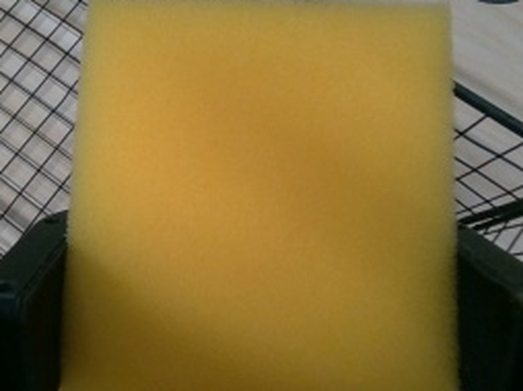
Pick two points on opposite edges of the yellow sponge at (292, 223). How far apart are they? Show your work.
Physical size ≈ 6.1 cm
Edges: (68, 223), (454, 223)
Size in the image = 454 - 68 = 386 px
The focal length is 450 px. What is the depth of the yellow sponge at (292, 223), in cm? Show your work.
Depth = focal length · physical size / size in the image = 450 · 6.1 / 386 = 7.1 cm
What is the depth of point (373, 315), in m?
0.069
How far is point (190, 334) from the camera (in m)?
0.070
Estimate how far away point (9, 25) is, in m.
0.220
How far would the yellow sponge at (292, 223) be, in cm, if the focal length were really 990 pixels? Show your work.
Depth = focal length · physical size / size in the image = 990 · 6.1 / 386 = 15.6 cm
